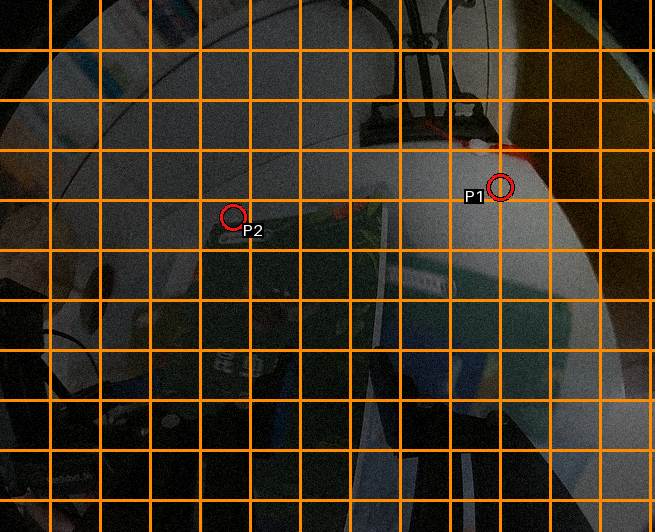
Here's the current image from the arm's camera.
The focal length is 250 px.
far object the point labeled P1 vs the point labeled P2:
the point labeled P2
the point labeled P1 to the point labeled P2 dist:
25.8 cm
